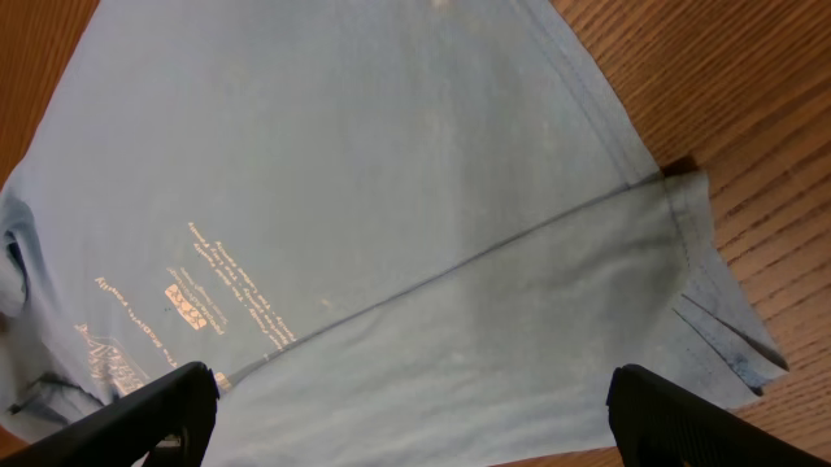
How far forward, along the gripper's axis, is the cloth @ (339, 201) from the tips of the jaws (inches)? Roughly is fine. Answer: Approximately 6 in.
